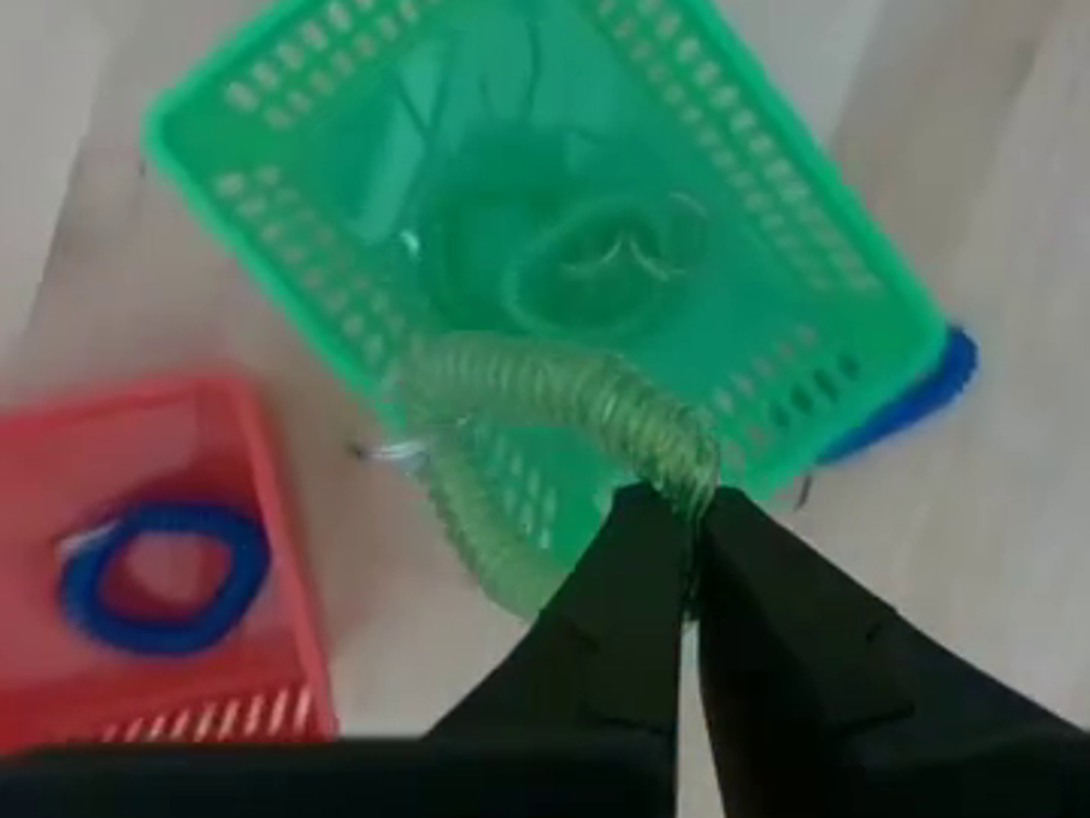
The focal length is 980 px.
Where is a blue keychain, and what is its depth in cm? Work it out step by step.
Location: (183, 634)
Endpoints: (62, 580), (261, 580)
Size in pixels = 261 − 62 = 199 px
Real size ≈ 5.1 cm
Distance = focal length × real size / size in pixels = 980 × 5.1 / 199 = 25.1 cm
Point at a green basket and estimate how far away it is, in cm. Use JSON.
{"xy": [492, 146], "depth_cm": 26.4}
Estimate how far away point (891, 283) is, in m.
0.222
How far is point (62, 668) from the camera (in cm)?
27.7
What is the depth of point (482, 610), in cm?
28.7
